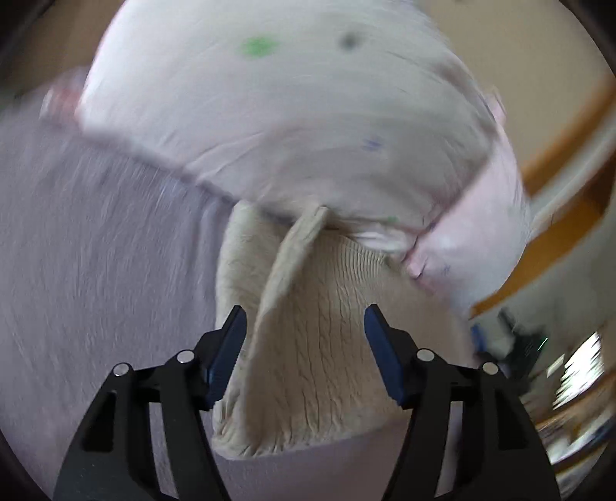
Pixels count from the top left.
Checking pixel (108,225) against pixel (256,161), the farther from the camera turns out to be pixel (256,161).
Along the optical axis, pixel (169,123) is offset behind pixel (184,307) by 26 mm.
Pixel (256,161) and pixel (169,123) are 97 mm apart.
